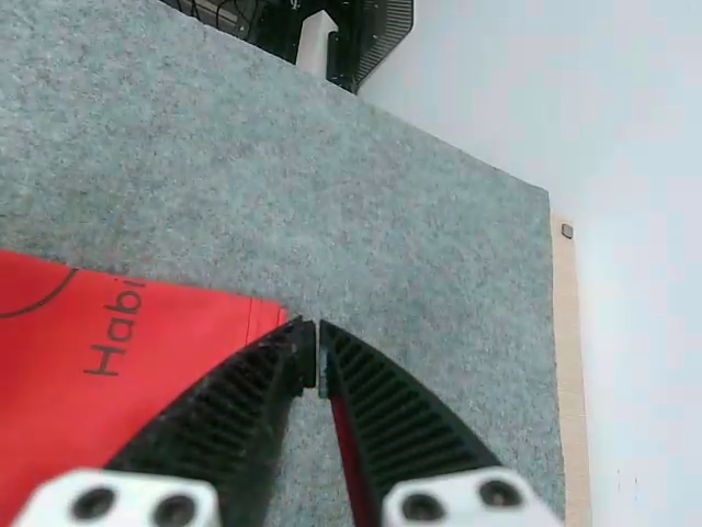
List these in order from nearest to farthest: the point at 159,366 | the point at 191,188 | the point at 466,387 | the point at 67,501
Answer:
the point at 67,501
the point at 159,366
the point at 191,188
the point at 466,387

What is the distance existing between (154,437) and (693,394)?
0.430 metres

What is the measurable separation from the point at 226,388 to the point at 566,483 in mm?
402

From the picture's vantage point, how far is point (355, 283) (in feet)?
1.209

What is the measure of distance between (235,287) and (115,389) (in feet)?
0.305

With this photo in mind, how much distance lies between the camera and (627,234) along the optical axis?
460 mm

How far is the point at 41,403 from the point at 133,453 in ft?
0.666

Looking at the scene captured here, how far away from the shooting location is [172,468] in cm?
8.2

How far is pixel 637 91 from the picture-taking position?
489 millimetres

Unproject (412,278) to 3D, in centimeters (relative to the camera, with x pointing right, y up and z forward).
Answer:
(5.4, -1.6, 39.5)

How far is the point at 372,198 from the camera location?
0.397m

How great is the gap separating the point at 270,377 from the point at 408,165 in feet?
1.109

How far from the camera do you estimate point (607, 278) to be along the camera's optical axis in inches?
18.34

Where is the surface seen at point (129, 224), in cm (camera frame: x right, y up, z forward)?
(-13.0, 2.0, 30.4)

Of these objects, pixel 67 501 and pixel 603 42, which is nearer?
pixel 67 501

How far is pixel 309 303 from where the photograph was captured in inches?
13.63

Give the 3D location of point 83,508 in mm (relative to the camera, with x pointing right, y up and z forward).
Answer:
(-38, -37, 73)

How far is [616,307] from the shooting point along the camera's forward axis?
45.0 centimetres

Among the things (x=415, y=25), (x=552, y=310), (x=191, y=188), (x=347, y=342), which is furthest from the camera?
(x=415, y=25)

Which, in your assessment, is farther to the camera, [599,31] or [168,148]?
[599,31]

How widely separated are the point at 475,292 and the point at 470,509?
0.360 metres

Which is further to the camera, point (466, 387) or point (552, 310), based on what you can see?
point (552, 310)

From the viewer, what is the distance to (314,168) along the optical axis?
1.242 feet
